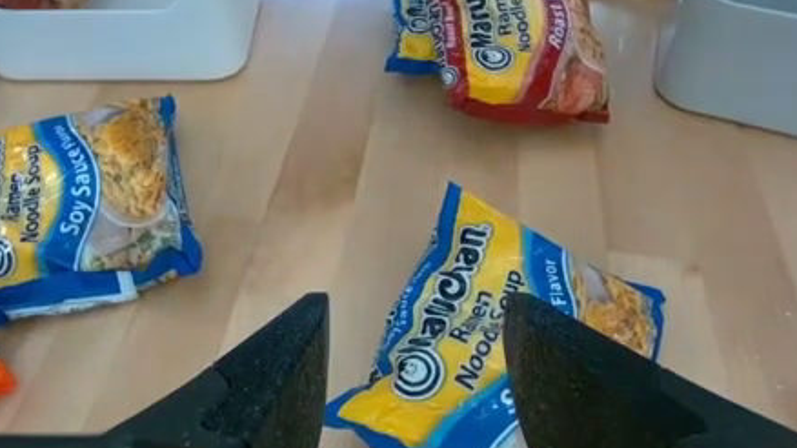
Using top-left origin pixel coordinates, which of the blue-and-yellow plastic ramen packet @ x=86, y=235 or the blue-and-yellow Maruchan packet @ x=413, y=53 has the maximum vertical coordinate?
Answer:
The blue-and-yellow plastic ramen packet
If the blue-and-yellow plastic ramen packet @ x=86, y=235 and the blue-and-yellow Maruchan packet @ x=413, y=53 swapped places, would the blue-and-yellow plastic ramen packet @ x=86, y=235 end up farther left in the picture?
Answer:
No
If the picture were rotated 90 degrees to the left, would the blue-and-yellow Maruchan packet @ x=413, y=53 sit above or below the blue-and-yellow plastic ramen packet @ x=86, y=235?
Answer:
Above
